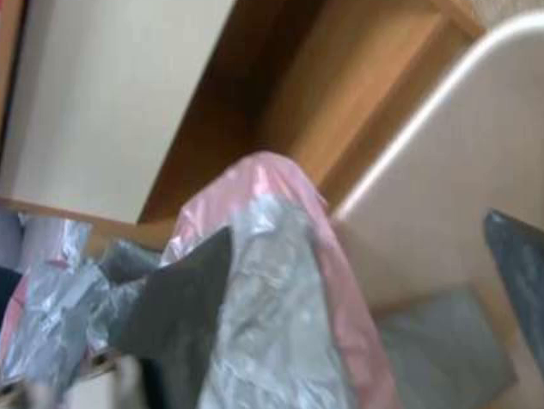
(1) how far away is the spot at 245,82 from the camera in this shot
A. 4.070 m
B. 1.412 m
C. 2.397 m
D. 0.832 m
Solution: D.
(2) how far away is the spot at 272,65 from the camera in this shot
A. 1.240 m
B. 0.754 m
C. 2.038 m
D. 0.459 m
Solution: B.
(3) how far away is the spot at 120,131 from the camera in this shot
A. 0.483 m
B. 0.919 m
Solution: A.
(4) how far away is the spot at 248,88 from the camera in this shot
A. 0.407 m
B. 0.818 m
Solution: B.
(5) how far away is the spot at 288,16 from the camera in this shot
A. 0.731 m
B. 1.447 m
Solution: A.
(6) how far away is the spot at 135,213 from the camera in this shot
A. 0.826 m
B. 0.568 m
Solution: B.
